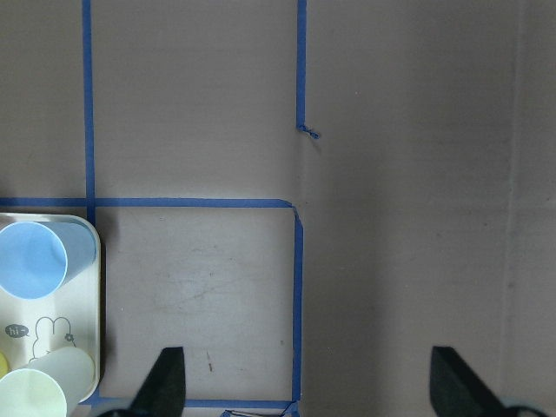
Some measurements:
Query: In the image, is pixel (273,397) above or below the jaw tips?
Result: In the image, pixel (273,397) is below the jaw tips.
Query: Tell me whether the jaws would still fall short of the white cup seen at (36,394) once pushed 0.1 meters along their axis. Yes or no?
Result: yes
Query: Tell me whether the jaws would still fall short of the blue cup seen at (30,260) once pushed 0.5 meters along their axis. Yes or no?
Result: no
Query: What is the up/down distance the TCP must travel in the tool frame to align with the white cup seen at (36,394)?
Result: About 0.178 meters down.
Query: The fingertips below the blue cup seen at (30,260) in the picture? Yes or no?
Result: Yes.
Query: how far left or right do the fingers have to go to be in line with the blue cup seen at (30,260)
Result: Looks like 0.283 meters left.
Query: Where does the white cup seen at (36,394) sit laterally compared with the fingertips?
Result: Should be 0.284 meters left.
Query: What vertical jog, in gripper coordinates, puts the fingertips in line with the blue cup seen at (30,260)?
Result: It's 0.027 meters down in the gripper's frame.
